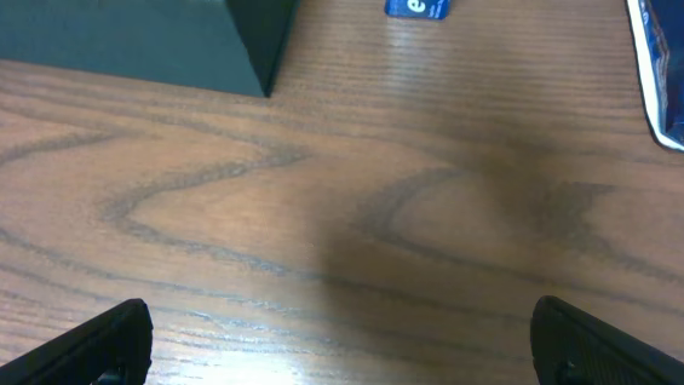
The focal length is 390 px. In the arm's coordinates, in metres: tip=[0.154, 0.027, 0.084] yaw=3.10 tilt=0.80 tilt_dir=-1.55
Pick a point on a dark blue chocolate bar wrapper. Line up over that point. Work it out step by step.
Dark blue chocolate bar wrapper: pixel (673, 15)
Where the gripper would land: (347, 332)
Error right in the image: about 0.178 m
Error up in the image: about 0.164 m
Image right, in the arm's axes = (cos(yaw), sin(yaw)) = (cos(3.10), sin(3.10)) = (-0.999, 0.042)
Image up, in the arm's axes = (-sin(yaw), cos(yaw)) = (-0.042, -0.999)
Move = error right * image right + error up * image up = 0.178 * (-0.999, 0.042) + 0.164 * (-0.042, -0.999) = (-0.185, -0.156) m
New position = tip + move = (0.154, 0.027) + (-0.185, -0.156) = (-0.031, -0.129) m
Distance to move = sqrt((-0.185)^2 + (-0.156)^2) = 0.242 m
Lined up to begin with (within 0.02 m)? 0.242 >= 0.02, so no
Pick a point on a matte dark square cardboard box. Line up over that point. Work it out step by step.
Matte dark square cardboard box: pixel (173, 35)
Where the gripper would land: (347, 332)
Error right in the image: about -0.083 m
Error up in the image: about 0.134 m
Image right, in the arm's axes = (cos(yaw), sin(yaw)) = (cos(3.10), sin(3.10)) = (-0.999, 0.042)
Image up, in the arm's axes = (-sin(yaw), cos(yaw)) = (-0.042, -0.999)
Move = error right * image right + error up * image up = -0.083 * (-0.999, 0.042) + 0.134 * (-0.042, -0.999) = (0.077, -0.137) m
New position = tip + move = (0.154, 0.027) + (0.077, -0.137) = (0.231, -0.110) m
Distance to move = sqrt(0.077^2 + (-0.137)^2) = 0.157 m
Lined up to begin with (within 0.02 m)? 0.157 >= 0.02, so no
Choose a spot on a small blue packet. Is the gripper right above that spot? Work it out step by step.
Small blue packet: pixel (409, 3)
Where the gripper would land: (347, 332)
Error right in the image: about 0.037 m
Error up in the image: about 0.184 m
Image right, in the arm's axes = (cos(yaw), sin(yaw)) = (cos(3.10), sin(3.10)) = (-0.999, 0.042)
Image up, in the arm's axes = (-sin(yaw), cos(yaw)) = (-0.042, -0.999)
Move = error right * image right + error up * image up = 0.037 * (-0.999, 0.042) + 0.184 * (-0.042, -0.999) = (-0.045, -0.182) m
New position = tip + move = (0.154, 0.027) + (-0.045, -0.182) = (0.109, -0.155) m
Distance to move = sqrt((-0.045)^2 + (-0.182)^2) = 0.187 m
Lined up (within 0.02 m)? 0.187 >= 0.02, so no
